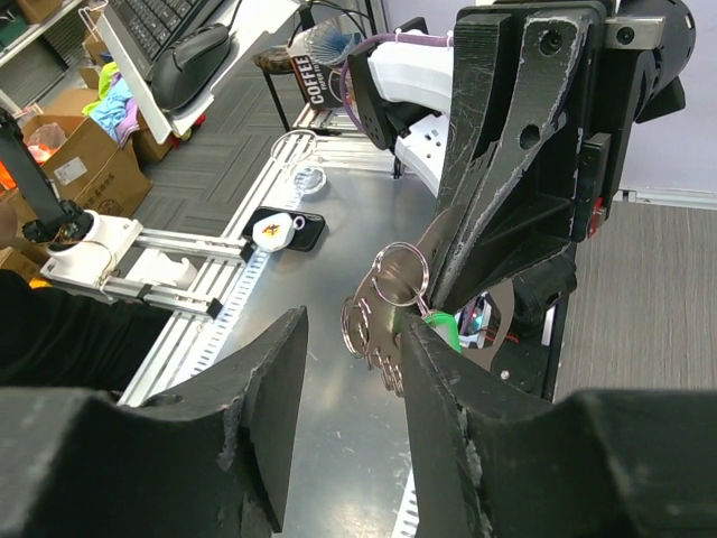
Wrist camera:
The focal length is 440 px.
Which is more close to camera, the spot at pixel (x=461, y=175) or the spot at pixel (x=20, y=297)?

The spot at pixel (x=461, y=175).

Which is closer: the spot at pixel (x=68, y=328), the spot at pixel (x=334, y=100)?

The closer one is the spot at pixel (x=68, y=328).

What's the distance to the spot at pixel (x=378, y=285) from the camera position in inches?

I'd estimate 6.1 inches.

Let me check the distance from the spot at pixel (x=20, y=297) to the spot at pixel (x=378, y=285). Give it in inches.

Close to 32.4 inches.

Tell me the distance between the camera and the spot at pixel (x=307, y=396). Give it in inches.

It's roughly 23.7 inches from the lens.

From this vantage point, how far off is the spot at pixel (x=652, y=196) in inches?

It's roughly 25.6 inches from the lens.

